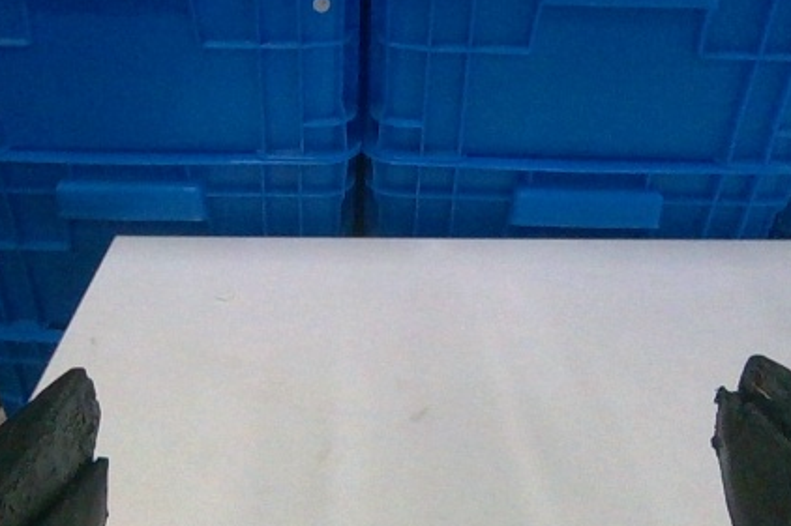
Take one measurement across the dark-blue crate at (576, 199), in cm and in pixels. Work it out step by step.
Physical span ≈ 30.1 cm
Edges: (368, 196), (786, 203)
Span in pixels = √((786 - 368)² + (203 - 196)²) = 418 px
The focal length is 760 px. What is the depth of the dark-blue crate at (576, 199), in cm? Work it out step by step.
Distance = focal length × physical span / span in pixels = 760 × 30.1 / 418 = 54.7 cm
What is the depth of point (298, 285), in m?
0.487
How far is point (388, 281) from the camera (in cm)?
49.3
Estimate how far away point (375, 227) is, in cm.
56.9
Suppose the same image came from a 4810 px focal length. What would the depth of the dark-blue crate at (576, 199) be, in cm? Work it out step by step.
Distance = focal length × physical span / span in pixels = 4810 × 30.1 / 418 = 346.4 cm
